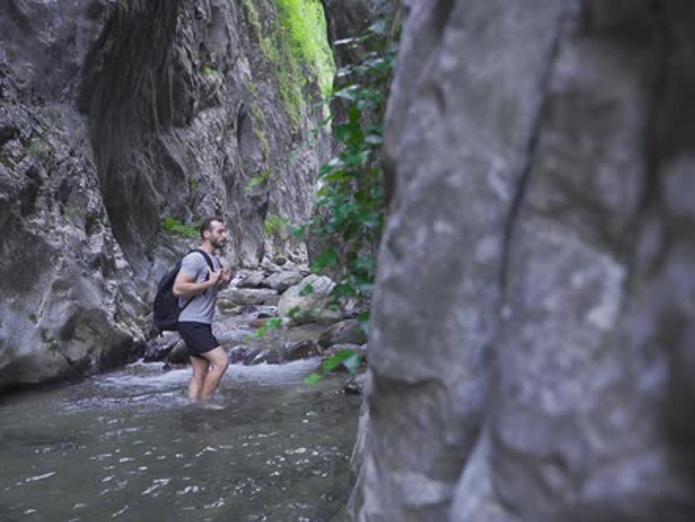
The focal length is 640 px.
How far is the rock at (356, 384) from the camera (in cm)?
684.8
